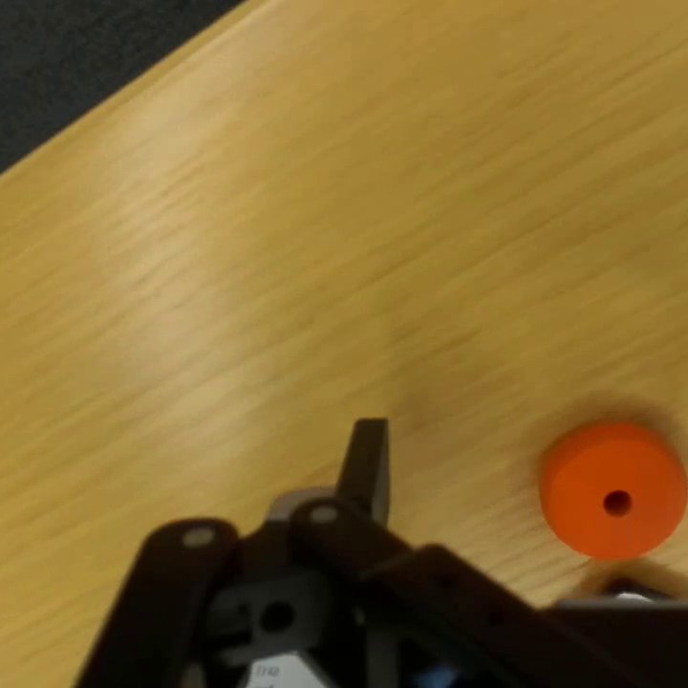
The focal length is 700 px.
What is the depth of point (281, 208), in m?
0.162
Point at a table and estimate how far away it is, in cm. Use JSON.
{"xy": [406, 240], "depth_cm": 16.5}
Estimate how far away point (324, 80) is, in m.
0.153
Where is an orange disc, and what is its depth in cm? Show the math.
Position in the image: (611, 474)
Endpoints: (609, 421), (617, 559)
Size in pixels = sqrt((617 - 609)^2 + (559 - 421)^2) = 138 px
True size: about 3.6 cm
Depth = focal length * true size / size in pixels = 700 * 3.6 / 138 = 18.3 cm
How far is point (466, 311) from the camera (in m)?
0.171
